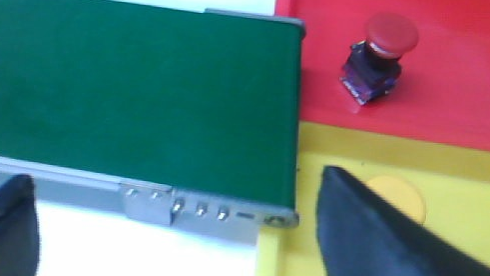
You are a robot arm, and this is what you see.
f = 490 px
Operator: To grasp the red button, what opening width is needed?
[A] 0.4 inches
[B] 0.2 inches
[C] 0.8 inches
[D] 1.4 inches
Robot: [D] 1.4 inches
Operator: Checking: how far is the red button from my camera right now?
[A] 14.3 inches
[B] 10.1 inches
[C] 7.1 inches
[D] 20.3 inches
Robot: [A] 14.3 inches
